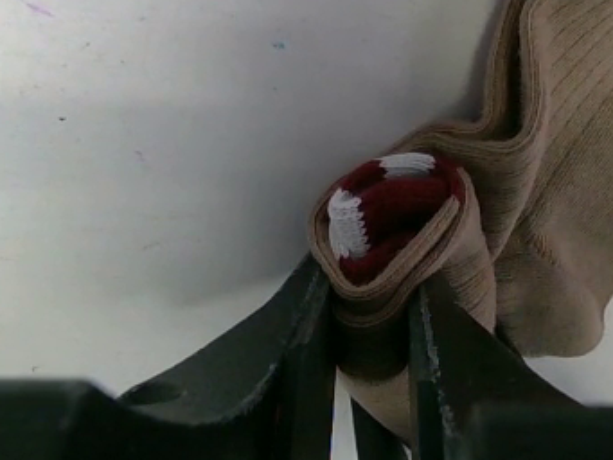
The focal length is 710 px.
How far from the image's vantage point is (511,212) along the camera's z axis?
0.15 meters

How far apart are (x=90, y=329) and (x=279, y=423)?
8.8 cm

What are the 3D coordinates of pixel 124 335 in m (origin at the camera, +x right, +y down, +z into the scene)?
(-0.037, 0.022, 0.156)

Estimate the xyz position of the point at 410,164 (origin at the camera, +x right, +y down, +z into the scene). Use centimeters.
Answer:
(2.0, -1.3, 13.5)

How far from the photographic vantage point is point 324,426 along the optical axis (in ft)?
0.37

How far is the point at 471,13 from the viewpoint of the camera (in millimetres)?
130

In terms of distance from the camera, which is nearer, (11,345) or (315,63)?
(315,63)

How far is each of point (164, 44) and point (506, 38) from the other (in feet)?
0.21

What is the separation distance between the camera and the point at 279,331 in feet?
0.33

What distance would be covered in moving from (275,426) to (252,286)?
8.6 centimetres

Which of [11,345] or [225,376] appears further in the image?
[11,345]

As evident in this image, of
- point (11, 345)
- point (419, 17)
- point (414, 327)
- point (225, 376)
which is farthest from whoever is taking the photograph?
point (11, 345)

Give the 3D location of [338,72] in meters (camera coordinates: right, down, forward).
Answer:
(0.006, -0.029, 0.130)

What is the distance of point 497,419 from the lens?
3.3cm

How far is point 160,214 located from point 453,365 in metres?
0.07

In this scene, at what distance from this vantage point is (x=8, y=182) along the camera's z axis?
0.13 m

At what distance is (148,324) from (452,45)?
86mm

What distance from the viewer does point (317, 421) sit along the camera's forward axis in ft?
0.33

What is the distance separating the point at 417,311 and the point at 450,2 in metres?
0.06

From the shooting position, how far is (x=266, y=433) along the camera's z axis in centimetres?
6.9

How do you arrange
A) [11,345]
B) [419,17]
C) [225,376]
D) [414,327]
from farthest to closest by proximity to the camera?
1. [11,345]
2. [419,17]
3. [414,327]
4. [225,376]

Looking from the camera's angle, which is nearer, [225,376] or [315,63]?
[225,376]

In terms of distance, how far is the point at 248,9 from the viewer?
11.8 cm
